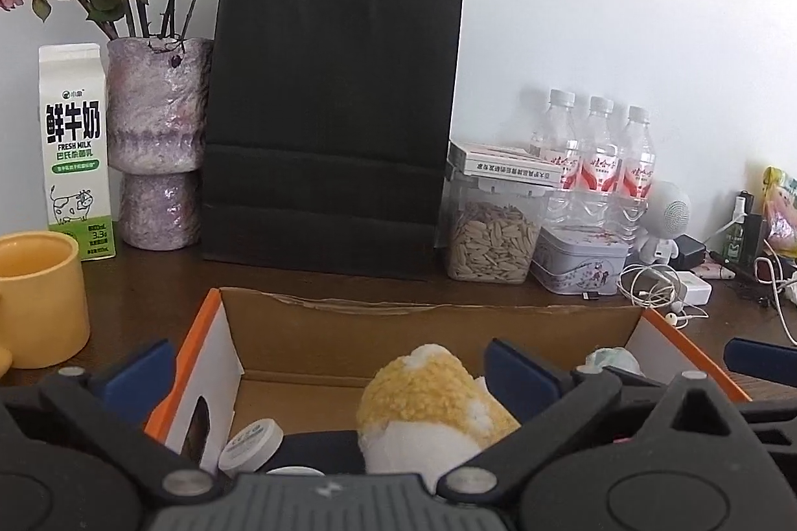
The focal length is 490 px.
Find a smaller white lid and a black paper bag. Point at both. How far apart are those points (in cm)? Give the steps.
Smaller white lid: at (256, 443), depth ≈ 23.1 cm
Black paper bag: at (332, 66), depth ≈ 47.4 cm
Difference across the image ≈ 27.6 cm
Depth difference = 47.4 − 23.1 = 24.3 cm
Straight-line distance = √(difference across the image² + depth difference²) = √(27.6² + 24.3²) = 36.8 cm
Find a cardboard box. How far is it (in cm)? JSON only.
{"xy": [292, 361], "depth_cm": 32.6}
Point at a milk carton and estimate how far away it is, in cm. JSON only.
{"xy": [72, 83], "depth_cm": 42.5}
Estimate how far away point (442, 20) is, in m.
0.446
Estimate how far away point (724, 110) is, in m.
0.562
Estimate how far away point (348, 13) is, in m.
0.461
